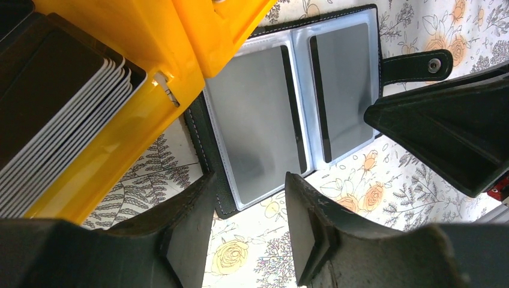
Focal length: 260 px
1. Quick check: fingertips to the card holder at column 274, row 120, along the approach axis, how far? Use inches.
1.3 in
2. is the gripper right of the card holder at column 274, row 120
nope
